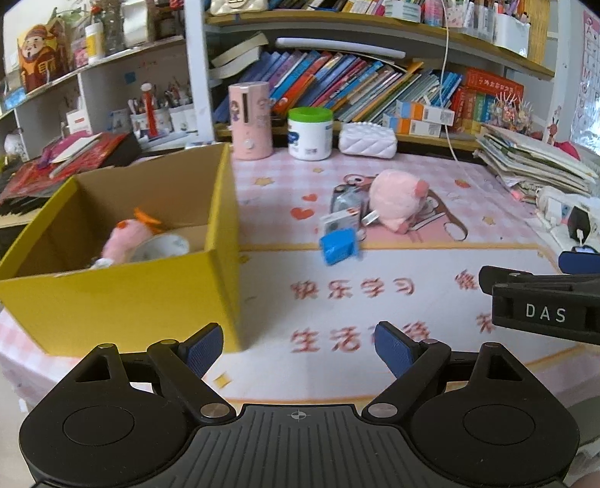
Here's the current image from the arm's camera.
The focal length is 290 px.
Q1. Which one is more in the foreground, the yellow cardboard box at [119, 299] or the pink plush pig at [395, 201]? Use a full sentence.
A1. For the yellow cardboard box at [119, 299] versus the pink plush pig at [395, 201], closer to the camera is the yellow cardboard box.

Q2. i need the depth for the white bowl at [160, 247]
Use a full sentence.
A2. As far as I can tell, the white bowl at [160, 247] is 31.2 centimetres from the camera.

Q3. So how far away from us is the blue block at [339, 245] in this picture? Use a full sentence.
A3. The camera is separated from the blue block at [339, 245] by 32.4 centimetres.

Q4. If I'm looking through this camera, how far away is the small white box at [339, 220]? Use a full sentence.
A4. The camera sees the small white box at [339, 220] at a depth of 35.4 centimetres.

Q5. Need depth of the surface at [160, 264] from the camera. Use a full sentence.
A5. The camera depth at the surface at [160, 264] is 16.2 centimetres.

Q6. Estimate depth: the surface at [341, 155]. Use a full sentence.
A6. The distance between the lens and the surface at [341, 155] is 59.7 centimetres.

